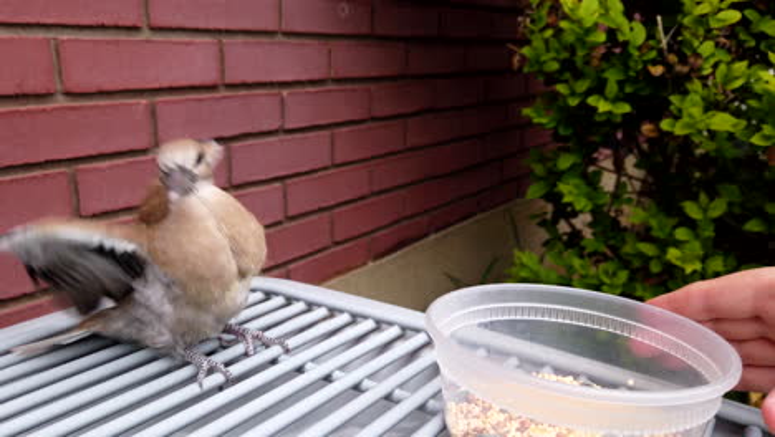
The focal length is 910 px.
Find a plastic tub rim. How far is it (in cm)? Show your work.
Location: (582, 389)
Edges: (426, 323), (731, 386)
Apparent span = sqrt((731 - 426)**2 + (386 - 323)**2) = 311 px
Actual span ~ 11.5 cm
Depth = focal length * actual span / apparent span = 910 * 11.5 / 311 = 33.6 cm
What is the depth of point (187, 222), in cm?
40.9
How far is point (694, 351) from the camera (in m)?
0.39
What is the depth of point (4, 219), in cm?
48.1
